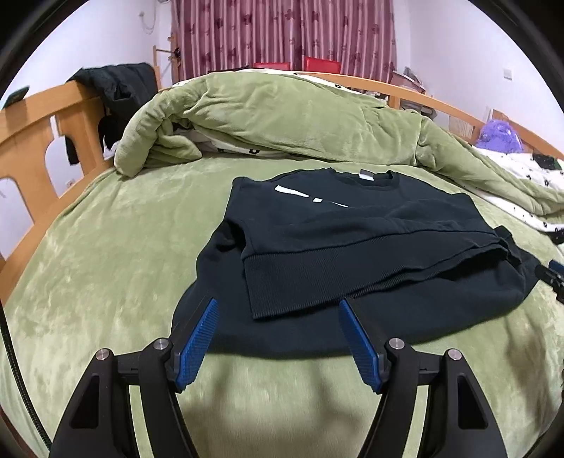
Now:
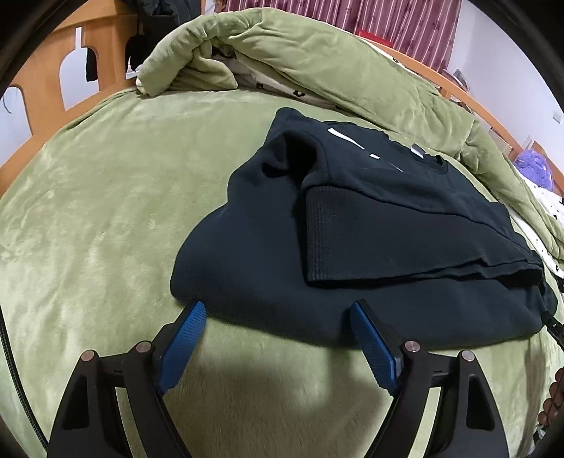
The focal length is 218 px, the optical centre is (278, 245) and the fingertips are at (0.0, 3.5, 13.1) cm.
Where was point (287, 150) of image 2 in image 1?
[231, 230]
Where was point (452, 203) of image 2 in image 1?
[375, 228]
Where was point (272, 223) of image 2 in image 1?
[228, 286]
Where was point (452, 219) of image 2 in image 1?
[377, 241]
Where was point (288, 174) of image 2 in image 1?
[236, 246]
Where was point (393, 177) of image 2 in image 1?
[315, 228]
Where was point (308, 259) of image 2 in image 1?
[250, 306]
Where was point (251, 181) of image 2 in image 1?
[211, 259]
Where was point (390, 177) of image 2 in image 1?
[312, 229]
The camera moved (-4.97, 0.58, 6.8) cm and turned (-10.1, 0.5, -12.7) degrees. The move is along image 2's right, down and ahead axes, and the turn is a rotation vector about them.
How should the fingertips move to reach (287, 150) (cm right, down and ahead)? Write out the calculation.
In image 1: (231, 230)
Lens distortion: small
With the camera's turn undone = (231, 230) rotated by (10.1, -0.5, 12.7) degrees = (236, 180)
Disparity in x = 236 - 287 = -51 px
Pixels from centre = 236 - 278 = -42 px
Depth = (focal length * move right - pixels from centre * move ahead) / disparity = (218 * (-4.97) - (-42) * 6.8) / (-51) = (-1083.46 - (-285.6)) / (-51) = -797.86 / (-51) = 15.6 cm
Right of the camera: about 0.7 cm
Down from the camera: about -7.3 cm
Offset = (right, down, depth) - fingertips = (0.7, -7.3, 15.6) - (0.0, 3.5, 13.1) = (0.7, -10.8, 2.5) cm
Between the fingers? no
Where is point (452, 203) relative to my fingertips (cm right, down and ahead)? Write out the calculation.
In image 1: (375, 228)
Lens distortion: too large to triangulate
Depth by eye: about 15.4 cm
Right of the camera: about 16.5 cm
Down from the camera: about -3.9 cm
Offset = (right, down, depth) - fingertips = (16.5, -3.9, 15.4) - (0.0, 3.5, 13.1) = (16.5, -7.4, 2.3) cm
Between the fingers? no
